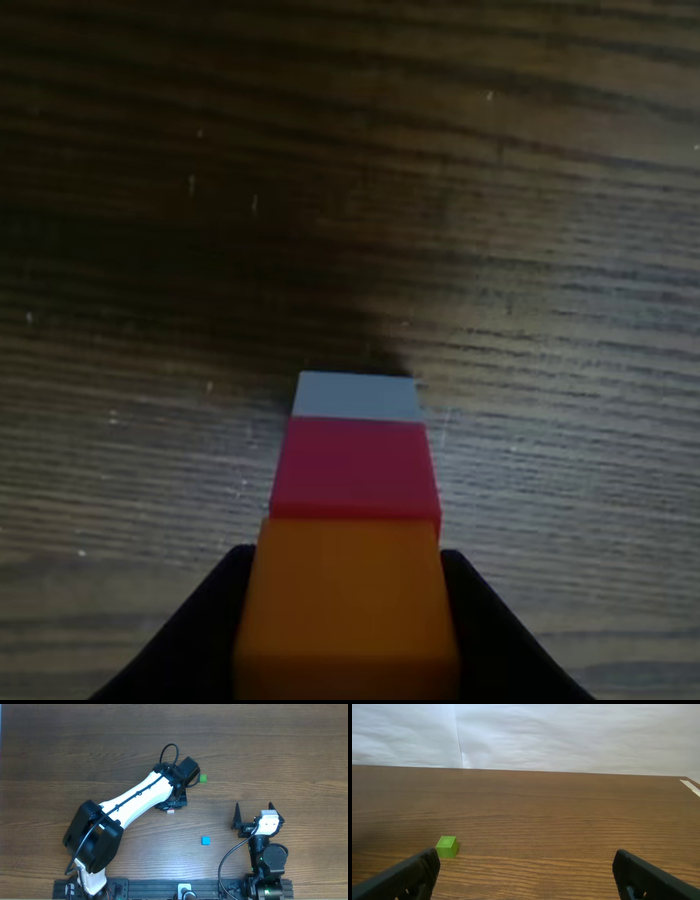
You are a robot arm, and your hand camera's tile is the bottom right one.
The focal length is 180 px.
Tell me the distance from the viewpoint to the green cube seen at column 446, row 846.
29.5 cm
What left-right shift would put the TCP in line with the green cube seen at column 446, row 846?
13.3 cm left
